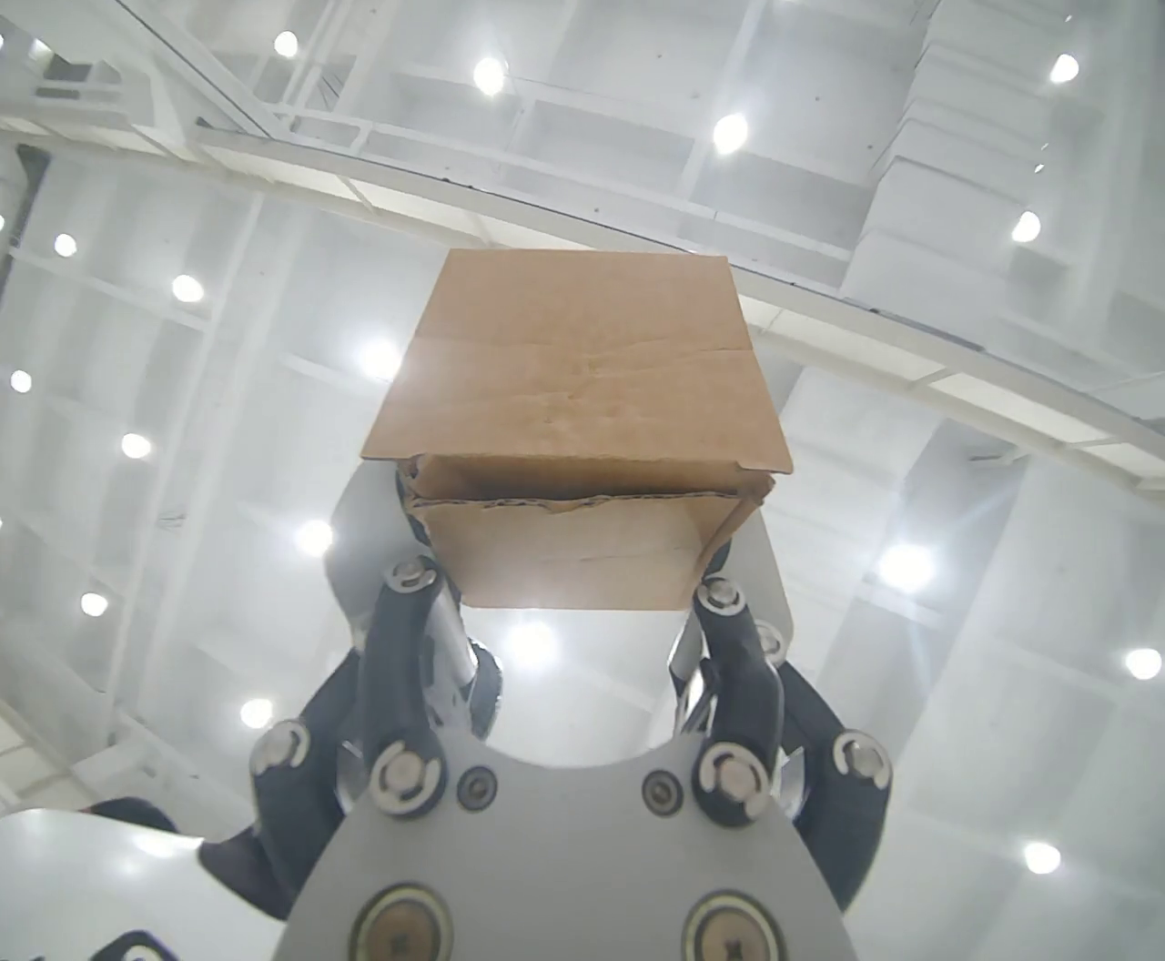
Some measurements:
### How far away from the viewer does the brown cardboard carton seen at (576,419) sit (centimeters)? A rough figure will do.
Approx. 9 centimeters.

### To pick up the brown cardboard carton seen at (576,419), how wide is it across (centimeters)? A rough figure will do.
Approx. 8 centimeters.

